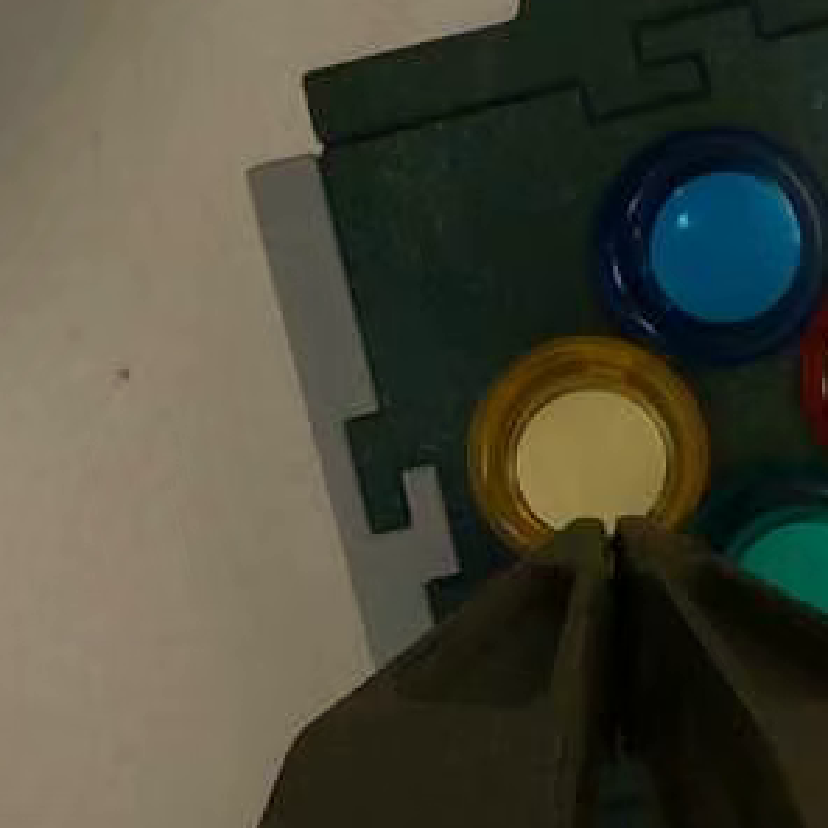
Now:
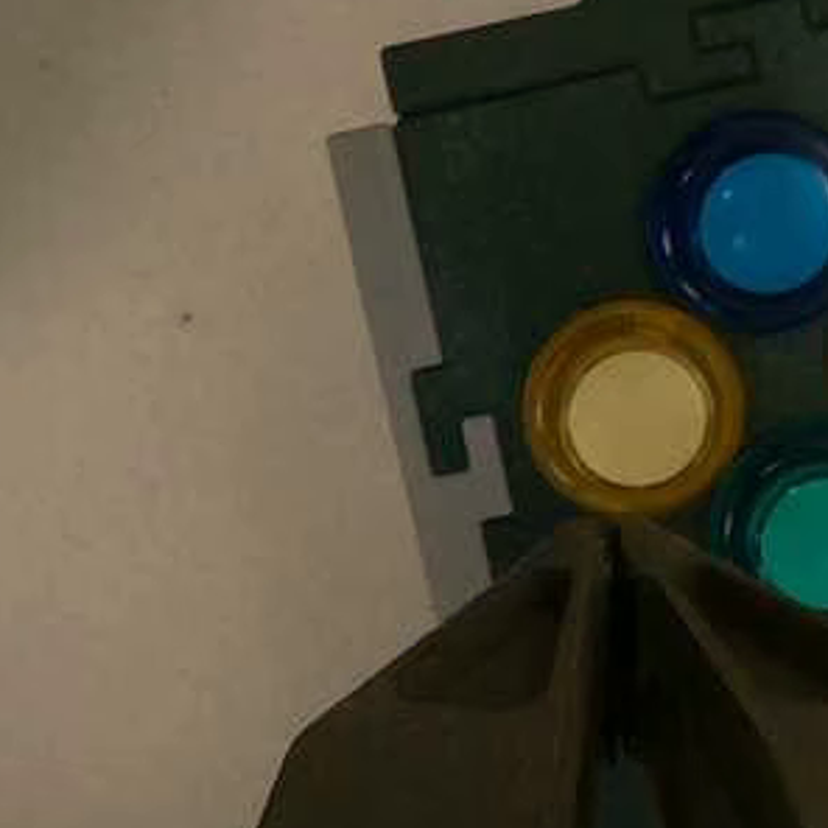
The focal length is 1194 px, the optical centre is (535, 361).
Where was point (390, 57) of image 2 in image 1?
[312, 82]
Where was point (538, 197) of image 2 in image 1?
[476, 227]
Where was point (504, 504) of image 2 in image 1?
[450, 564]
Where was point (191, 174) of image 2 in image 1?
[125, 223]
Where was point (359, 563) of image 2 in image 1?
[313, 630]
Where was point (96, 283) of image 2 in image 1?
[27, 341]
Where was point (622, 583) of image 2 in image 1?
on the gripper
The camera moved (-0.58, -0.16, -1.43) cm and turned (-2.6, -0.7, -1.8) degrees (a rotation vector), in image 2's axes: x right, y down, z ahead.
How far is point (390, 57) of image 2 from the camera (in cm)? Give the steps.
Same point in image 1: (312, 82)
Lens distortion: small
Corrected for the turn = (312, 82) rotated by (2.6, 0.7, 1.8) degrees = (334, 18)
Disparity in x = 334 - 390 = -56 px
Pixels from centre = 334 - 535 = -201 px
Depth = (focal length * move right - pixels from centre * move ahead) / disparity = (1194 * (-0.58) - (-201) * (-1.43)) / (-56) = (-692.52 - 287.43) / (-56) = -979.95 / (-56) = 17.5 cm
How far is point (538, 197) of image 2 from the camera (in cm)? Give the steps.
Same point in image 1: (476, 227)
Lens distortion: small
Corrected for the turn = (476, 227) rotated by (2.6, 0.7, 1.8) degrees = (495, 170)
Disparity in x = 495 - 538 = -43 px
Pixels from centre = 495 - 535 = -40 px
Depth = (focal length * move right - pixels from centre * move ahead) / disparity = (1194 * (-0.58) - (-40) * (-1.43)) / (-43) = (-692.52 - 57.2) / (-43) = -749.72 / (-43) = 17.4 cm
